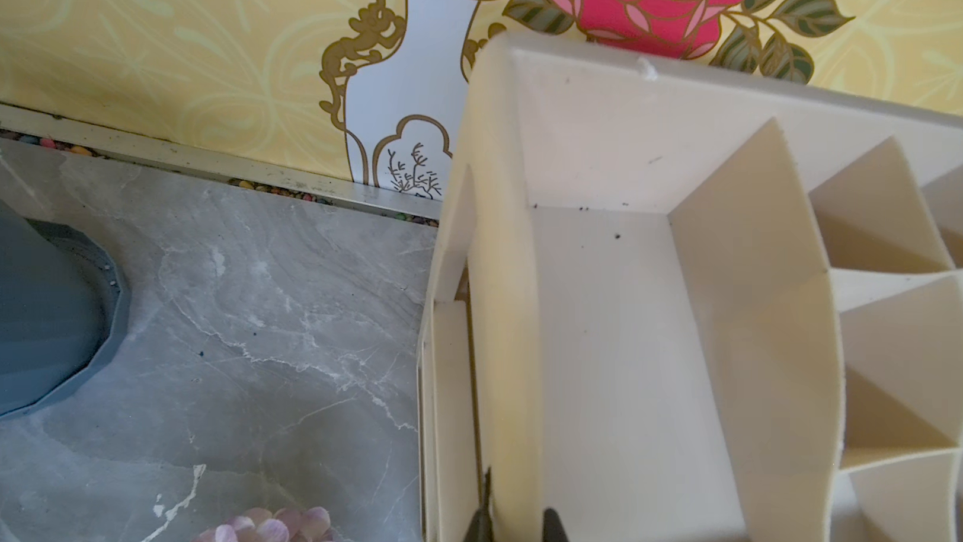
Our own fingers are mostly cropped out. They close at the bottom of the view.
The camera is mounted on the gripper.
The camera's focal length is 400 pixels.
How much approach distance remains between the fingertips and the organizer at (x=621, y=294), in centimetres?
12.2 cm.
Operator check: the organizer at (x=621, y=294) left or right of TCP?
Right.
